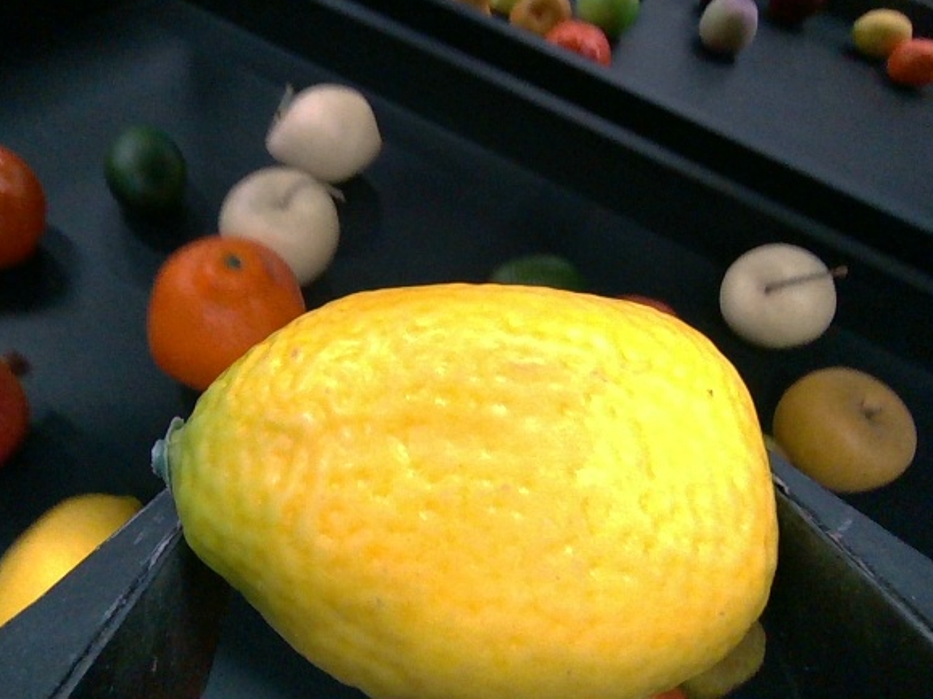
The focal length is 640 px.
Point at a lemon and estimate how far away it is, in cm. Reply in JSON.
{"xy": [477, 490], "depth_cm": 6.5}
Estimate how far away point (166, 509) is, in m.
0.08
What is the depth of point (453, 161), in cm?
68.0
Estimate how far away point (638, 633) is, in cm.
6.4
